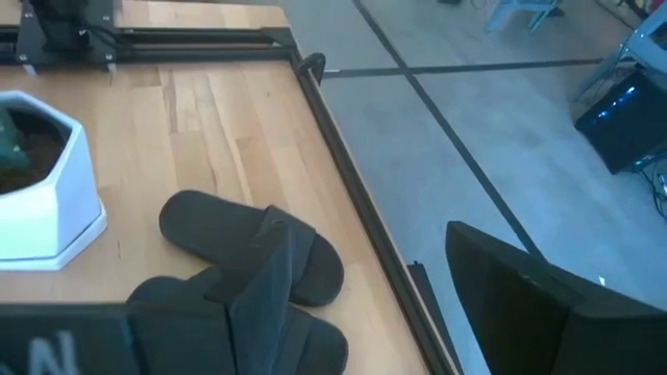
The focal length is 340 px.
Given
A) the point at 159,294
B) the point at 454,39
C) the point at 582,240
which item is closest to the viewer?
the point at 159,294

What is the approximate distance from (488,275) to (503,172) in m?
2.142

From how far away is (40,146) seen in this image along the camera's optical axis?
329mm

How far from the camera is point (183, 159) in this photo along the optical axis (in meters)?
0.497

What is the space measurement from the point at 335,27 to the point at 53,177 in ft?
8.012

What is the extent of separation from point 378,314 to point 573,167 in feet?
7.597

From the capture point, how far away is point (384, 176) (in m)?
1.731

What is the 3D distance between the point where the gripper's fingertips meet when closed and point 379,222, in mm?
399

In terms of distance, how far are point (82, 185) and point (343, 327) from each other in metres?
0.331

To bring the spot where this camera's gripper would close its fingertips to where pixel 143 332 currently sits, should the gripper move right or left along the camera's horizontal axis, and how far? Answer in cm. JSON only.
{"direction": "left", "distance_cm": 3.4}

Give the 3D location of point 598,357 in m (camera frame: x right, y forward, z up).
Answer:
(0.040, 0.051, -0.026)

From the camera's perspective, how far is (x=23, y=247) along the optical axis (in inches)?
13.29

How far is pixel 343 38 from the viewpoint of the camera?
93.72 inches

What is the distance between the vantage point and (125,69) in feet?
1.862

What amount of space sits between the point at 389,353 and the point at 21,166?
42.7 centimetres

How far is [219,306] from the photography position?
0.061 m

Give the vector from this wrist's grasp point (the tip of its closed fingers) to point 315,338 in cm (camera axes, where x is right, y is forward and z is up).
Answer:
(-2.8, 25.9, -14.7)

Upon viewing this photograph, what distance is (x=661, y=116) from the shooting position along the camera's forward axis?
6.545 feet

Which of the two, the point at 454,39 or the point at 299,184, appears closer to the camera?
the point at 299,184

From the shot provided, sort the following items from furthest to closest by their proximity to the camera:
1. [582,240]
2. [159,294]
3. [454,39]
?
[454,39], [582,240], [159,294]

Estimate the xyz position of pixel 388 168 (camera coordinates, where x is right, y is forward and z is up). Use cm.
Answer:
(29.9, 177.3, 9.7)

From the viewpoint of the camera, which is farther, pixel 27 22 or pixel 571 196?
pixel 571 196

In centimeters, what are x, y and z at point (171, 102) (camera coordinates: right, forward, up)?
(-26.1, 55.1, 13.8)

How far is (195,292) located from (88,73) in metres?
0.638

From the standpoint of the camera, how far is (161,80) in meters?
0.572

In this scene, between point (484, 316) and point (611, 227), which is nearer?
point (484, 316)

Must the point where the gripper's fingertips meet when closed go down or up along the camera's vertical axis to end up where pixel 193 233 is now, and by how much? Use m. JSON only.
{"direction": "down", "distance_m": 0.038}
